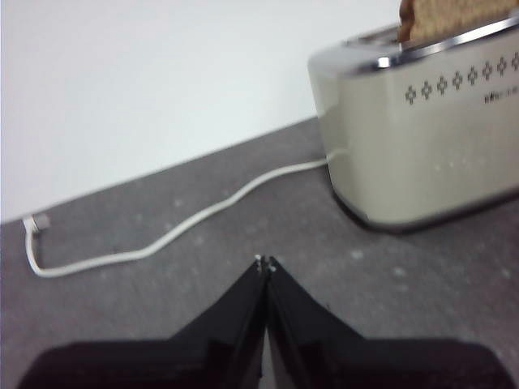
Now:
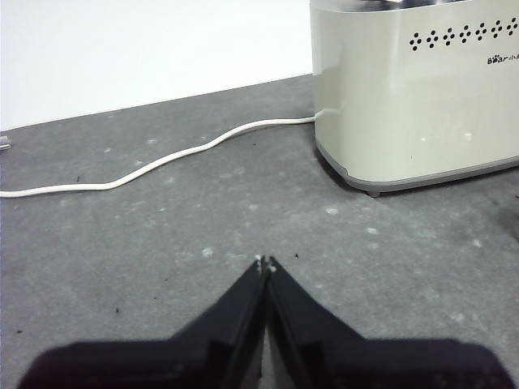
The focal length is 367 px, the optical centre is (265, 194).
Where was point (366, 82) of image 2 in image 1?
[370, 133]
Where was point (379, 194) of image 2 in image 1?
[402, 232]
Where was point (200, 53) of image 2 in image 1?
[214, 112]
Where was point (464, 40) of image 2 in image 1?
[457, 85]
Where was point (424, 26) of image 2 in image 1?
[417, 79]
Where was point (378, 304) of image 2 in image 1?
hidden
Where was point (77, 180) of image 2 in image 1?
[114, 250]
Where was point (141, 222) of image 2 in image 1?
[177, 287]
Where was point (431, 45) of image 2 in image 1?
[426, 94]
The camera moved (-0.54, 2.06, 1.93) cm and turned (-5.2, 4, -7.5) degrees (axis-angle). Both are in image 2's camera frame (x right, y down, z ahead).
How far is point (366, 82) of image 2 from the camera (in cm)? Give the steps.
Match in image 1: (370, 133)
Lens distortion: small
With the camera's turn undone = (370, 133) rotated by (5.2, -4, 7.5) degrees = (354, 112)
Shift in y = 112 - 82 = 30 px
Pixels from centre = 112 - 194 = -82 px
Depth = (focal length · move down - pixels from centre · move ahead) / shift = (367 · 2.06 - (-82) · 1.93) / 30 = (756.02 - (-158.26)) / 30 = 914.28 / 30 = 30.5 cm
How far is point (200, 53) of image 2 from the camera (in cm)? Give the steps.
Match in image 1: (214, 112)
Lens distortion: small
With the camera's turn undone = (214, 112) rotated by (5.2, -4, 7.5) degrees = (200, 67)
Shift in y = 67 - 53 = 14 px
Pixels from centre = 67 - 194 = -127 px
Depth = (focal length · move down - pixels from centre · move ahead) / shift = (367 · 2.06 - (-127) · 1.93) / 14 = (756.02 - (-245.11)) / 14 = 1001.13 / 14 = 71.5 cm
